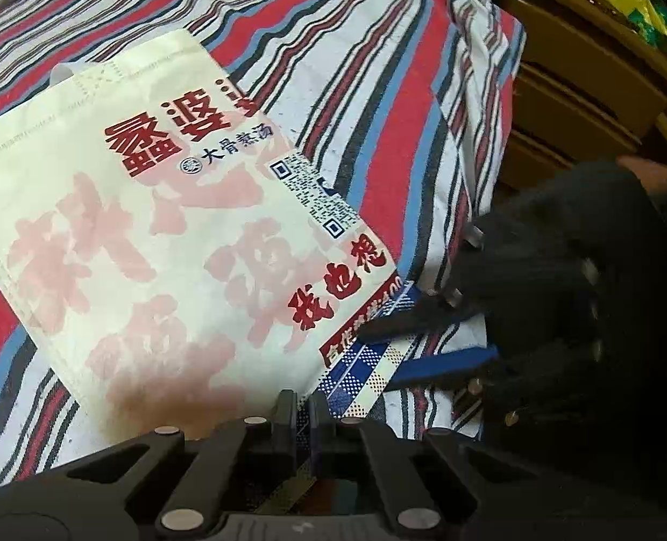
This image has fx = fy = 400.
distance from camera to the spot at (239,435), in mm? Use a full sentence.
The spot at (239,435) sits 90 millimeters from the camera.

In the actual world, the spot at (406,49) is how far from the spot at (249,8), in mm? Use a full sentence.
The distance separating the spot at (406,49) and the spot at (249,8) is roughly 158 millimeters.

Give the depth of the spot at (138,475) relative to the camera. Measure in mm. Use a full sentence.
The spot at (138,475) is at a depth of 63 millimeters.

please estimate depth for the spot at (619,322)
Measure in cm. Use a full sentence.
In this image, the depth of the spot at (619,322) is roughly 13.1 centimeters.

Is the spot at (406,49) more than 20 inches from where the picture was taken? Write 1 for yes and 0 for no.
0

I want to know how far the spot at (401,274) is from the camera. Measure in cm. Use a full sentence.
The spot at (401,274) appears at a camera distance of 20.4 centimeters.

